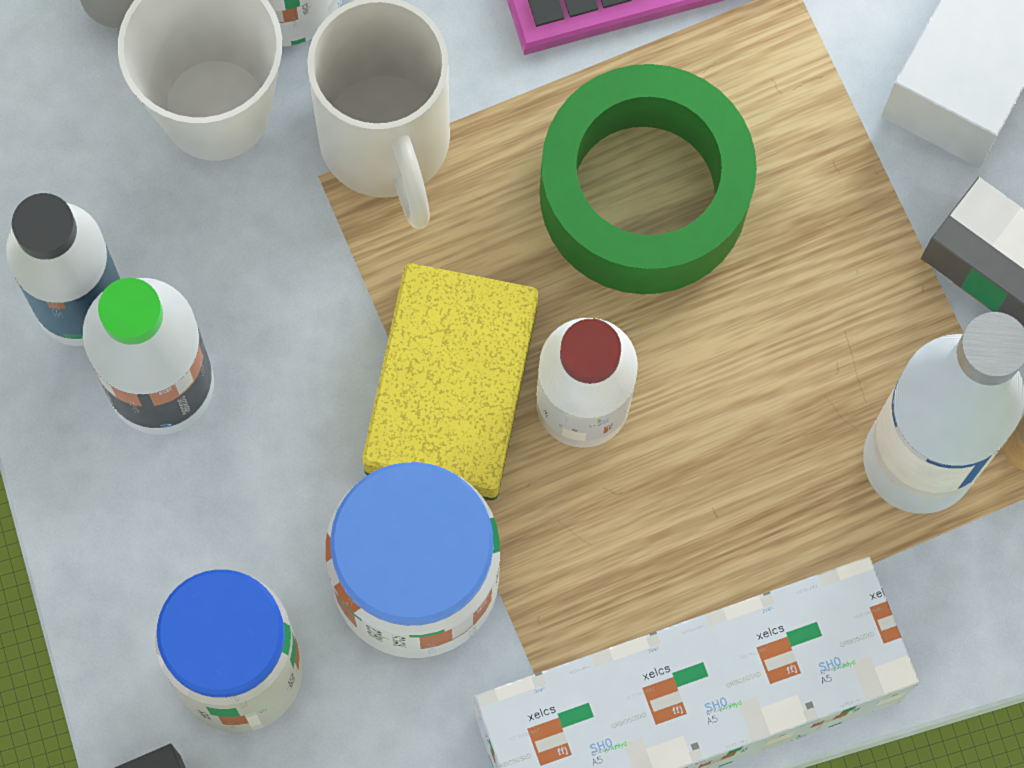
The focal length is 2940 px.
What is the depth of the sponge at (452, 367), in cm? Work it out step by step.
Physical size ≈ 10.3 cm
Edges: (432, 464), (472, 275)
Size in the image = √((472 − 432)² + (464 − 275)²) = 193 px
Distance from the camera = focal length × physical size ÷ size in the image = 2940 × 10.3 ÷ 193 = 156.9 cm
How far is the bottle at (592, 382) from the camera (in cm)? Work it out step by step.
Physical size ≈ 4.8 cm
Edges: (538, 376), (633, 388)
Size in the image = √((633 − 538)² + (388 − 376)²) = 96 px
Distance from the camera = focal length × physical size ÷ size in the image = 2940 × 4.8 ÷ 96 = 147.0 cm
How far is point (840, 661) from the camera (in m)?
1.449
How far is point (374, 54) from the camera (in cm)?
155.7
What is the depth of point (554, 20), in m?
1.586
